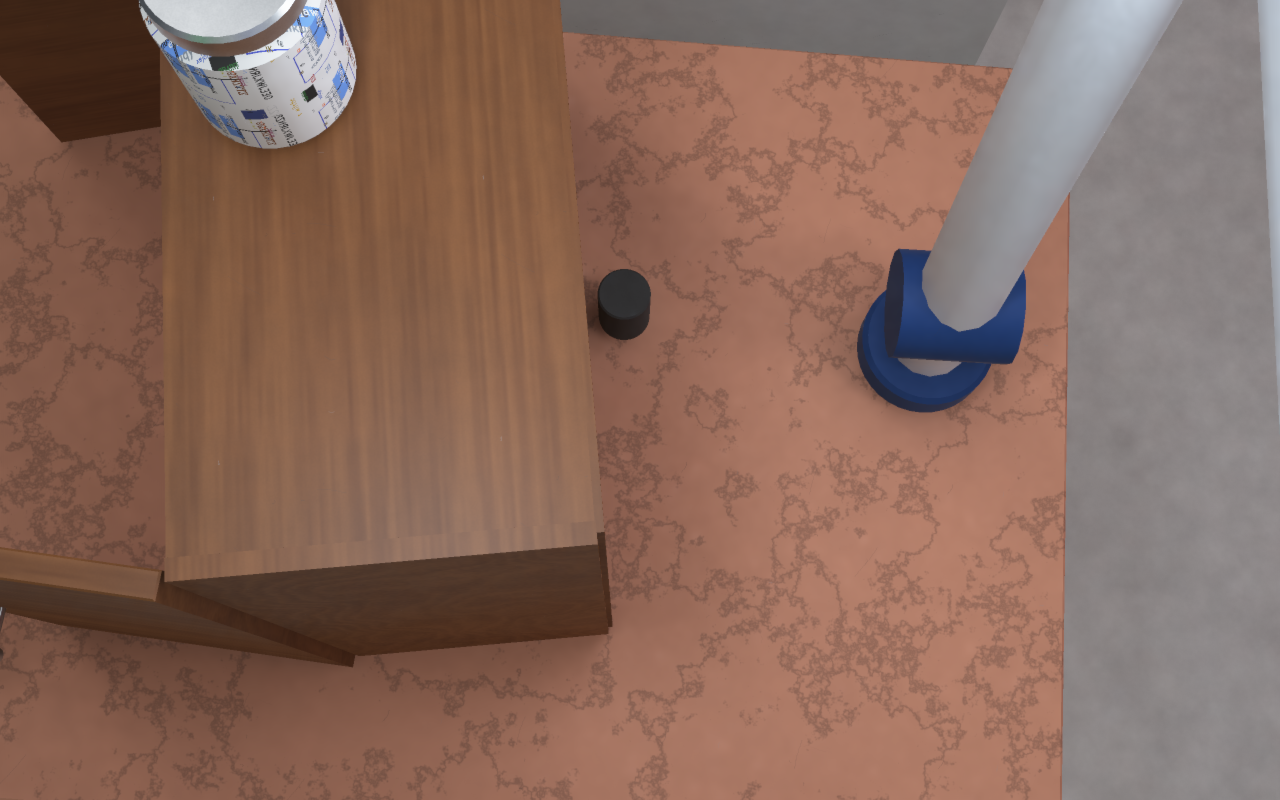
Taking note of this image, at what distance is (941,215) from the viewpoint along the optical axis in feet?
3.905

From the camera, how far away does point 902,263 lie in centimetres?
102.3

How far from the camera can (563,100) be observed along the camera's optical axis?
0.690 metres

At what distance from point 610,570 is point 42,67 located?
56.7 centimetres

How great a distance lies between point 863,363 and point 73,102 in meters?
0.652

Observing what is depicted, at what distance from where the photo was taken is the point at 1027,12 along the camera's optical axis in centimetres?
220.5

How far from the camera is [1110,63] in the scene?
2.342ft

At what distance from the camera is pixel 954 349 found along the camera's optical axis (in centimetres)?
102.6

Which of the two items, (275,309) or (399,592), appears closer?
(275,309)

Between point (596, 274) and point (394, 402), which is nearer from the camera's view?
point (394, 402)

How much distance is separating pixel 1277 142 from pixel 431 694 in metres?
0.761

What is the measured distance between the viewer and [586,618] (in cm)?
96.9

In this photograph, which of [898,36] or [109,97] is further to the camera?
[898,36]

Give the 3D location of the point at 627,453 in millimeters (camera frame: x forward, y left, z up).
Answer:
(1140, 10, -42)

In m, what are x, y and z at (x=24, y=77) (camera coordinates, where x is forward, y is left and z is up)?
(1.086, 0.461, 0.241)

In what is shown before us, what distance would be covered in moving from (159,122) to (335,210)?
0.591 metres

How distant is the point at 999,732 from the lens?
1092mm

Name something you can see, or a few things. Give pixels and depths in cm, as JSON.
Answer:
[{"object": "cylinder", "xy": [624, 304], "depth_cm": 110.8}]
